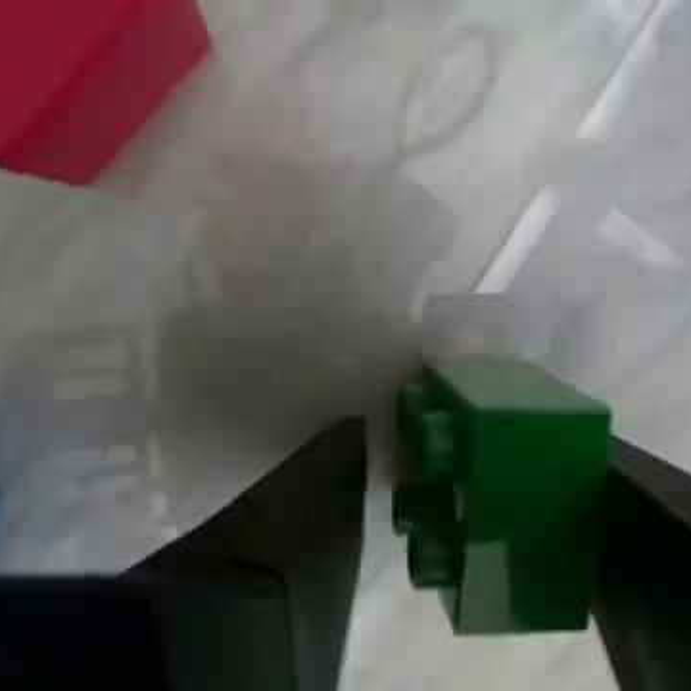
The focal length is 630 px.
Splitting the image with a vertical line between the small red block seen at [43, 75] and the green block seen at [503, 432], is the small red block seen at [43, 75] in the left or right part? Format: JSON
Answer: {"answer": "left"}
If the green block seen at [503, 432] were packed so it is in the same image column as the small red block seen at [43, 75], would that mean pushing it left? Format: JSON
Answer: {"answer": "yes"}
